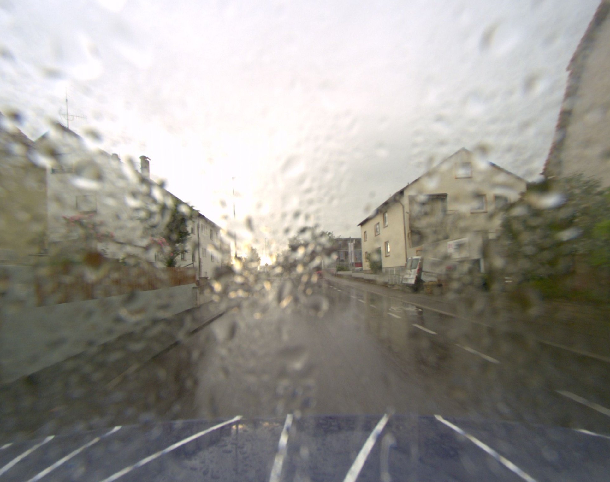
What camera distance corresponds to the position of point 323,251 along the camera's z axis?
60.0 m

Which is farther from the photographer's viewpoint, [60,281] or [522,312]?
[522,312]

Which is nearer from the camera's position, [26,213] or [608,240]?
[608,240]

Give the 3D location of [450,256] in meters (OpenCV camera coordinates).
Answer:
(8.22, 0.95, 16.78)

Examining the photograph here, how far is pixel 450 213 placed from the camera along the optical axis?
23412mm

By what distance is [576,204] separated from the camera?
7.19 meters

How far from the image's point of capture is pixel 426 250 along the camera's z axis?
18437mm

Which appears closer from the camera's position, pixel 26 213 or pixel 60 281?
pixel 60 281

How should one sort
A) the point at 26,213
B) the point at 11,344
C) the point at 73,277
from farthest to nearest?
1. the point at 26,213
2. the point at 73,277
3. the point at 11,344

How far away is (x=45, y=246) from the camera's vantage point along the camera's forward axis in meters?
9.68

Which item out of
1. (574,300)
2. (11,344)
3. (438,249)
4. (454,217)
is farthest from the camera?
(454,217)

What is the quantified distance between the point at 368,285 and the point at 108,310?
1842cm

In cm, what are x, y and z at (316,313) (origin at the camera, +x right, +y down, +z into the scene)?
(38, 255, 981)

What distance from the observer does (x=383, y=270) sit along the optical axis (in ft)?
95.7

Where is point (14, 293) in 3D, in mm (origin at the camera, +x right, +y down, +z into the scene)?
(-4196, 755, 3876)

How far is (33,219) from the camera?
30.8ft

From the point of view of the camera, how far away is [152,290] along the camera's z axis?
7946 millimetres

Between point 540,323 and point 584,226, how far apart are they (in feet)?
8.38

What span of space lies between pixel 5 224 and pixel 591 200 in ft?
52.3

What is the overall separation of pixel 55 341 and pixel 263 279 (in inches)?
1374

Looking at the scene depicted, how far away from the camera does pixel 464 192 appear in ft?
77.4

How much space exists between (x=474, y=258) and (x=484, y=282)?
5.69 feet

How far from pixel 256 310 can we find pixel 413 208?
18.0m
